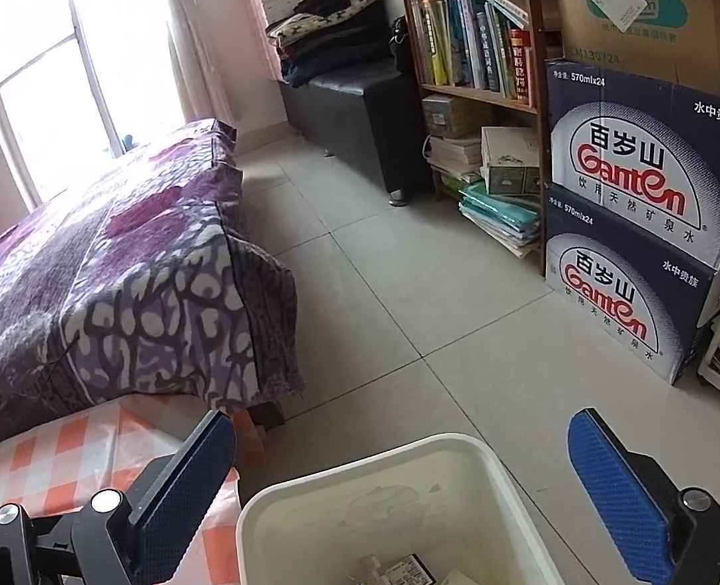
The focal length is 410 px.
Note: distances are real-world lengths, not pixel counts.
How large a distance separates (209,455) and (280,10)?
79.04 inches

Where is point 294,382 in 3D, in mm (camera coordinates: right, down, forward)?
(-96, 129, 578)

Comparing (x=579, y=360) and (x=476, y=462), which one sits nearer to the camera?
(x=476, y=462)

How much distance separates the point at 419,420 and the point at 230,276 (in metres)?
0.37

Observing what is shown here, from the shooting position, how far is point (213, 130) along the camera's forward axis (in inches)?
52.18

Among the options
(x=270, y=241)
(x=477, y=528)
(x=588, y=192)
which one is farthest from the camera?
(x=270, y=241)

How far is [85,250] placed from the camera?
0.67 m

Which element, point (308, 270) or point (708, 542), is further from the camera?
point (308, 270)

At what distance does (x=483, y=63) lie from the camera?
798mm

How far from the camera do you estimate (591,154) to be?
1.825ft

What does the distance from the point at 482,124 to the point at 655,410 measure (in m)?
0.80

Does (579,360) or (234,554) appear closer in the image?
(234,554)

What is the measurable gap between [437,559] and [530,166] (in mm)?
719

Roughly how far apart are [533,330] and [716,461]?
1.396ft

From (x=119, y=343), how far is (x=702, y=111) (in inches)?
31.53

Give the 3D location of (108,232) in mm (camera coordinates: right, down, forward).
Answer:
(-502, -118, 699)

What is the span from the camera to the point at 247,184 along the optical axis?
5.940 feet

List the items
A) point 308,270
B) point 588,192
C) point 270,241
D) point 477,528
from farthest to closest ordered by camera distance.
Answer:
point 270,241 > point 308,270 > point 588,192 > point 477,528

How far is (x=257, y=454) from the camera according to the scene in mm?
625

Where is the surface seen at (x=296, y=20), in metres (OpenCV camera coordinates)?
(-0.295, -1.120, 1.423)

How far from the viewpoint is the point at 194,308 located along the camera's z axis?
493 millimetres

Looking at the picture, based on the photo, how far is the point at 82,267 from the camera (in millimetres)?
606

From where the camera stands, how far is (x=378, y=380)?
73.1 cm
